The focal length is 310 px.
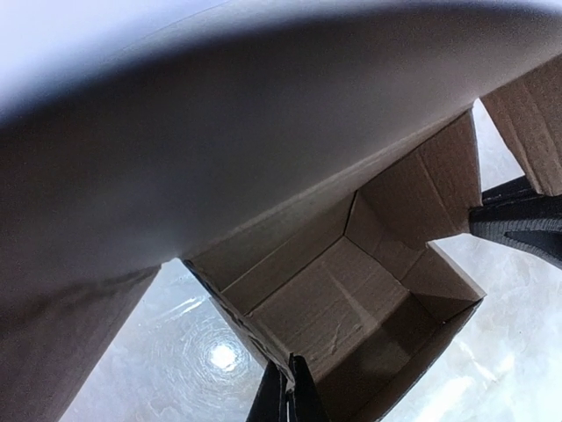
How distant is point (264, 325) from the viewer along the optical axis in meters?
0.195

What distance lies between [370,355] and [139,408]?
16.2 centimetres

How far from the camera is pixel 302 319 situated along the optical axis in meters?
0.197

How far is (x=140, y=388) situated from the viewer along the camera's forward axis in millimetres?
177

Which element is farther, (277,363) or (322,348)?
(322,348)

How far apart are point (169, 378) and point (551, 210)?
0.228 meters

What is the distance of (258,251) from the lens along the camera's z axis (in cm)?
14.4

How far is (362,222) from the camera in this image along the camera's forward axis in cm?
20.3

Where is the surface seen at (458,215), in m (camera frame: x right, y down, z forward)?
(0.074, 0.002, 0.115)

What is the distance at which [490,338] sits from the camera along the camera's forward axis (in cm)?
18.1

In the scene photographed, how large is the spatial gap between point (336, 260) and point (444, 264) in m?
0.077

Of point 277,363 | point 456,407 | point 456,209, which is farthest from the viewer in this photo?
point 456,407

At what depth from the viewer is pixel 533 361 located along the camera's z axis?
0.166 metres

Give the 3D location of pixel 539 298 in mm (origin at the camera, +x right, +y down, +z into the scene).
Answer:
(216, 73, 190)

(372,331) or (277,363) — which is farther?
(372,331)

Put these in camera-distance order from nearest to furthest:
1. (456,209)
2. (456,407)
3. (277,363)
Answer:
(277,363)
(456,209)
(456,407)

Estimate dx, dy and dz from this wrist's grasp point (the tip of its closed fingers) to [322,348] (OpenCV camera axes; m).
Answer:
(0.025, 0.038, 0.092)

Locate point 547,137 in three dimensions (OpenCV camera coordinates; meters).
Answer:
(0.084, -0.023, 0.071)

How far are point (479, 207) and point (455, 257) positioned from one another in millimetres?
133

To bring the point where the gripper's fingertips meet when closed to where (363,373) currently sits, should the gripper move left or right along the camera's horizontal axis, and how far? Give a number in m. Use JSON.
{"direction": "right", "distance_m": 0.051}

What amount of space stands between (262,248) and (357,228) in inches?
3.56

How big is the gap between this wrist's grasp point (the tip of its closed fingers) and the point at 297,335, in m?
0.103

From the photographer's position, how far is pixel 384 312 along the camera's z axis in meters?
0.195

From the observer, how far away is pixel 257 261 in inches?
6.13

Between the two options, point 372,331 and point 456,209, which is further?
point 372,331

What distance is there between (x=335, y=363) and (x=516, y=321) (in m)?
0.151

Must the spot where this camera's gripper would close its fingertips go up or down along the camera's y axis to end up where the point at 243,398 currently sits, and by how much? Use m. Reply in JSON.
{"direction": "down", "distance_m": 0.070}
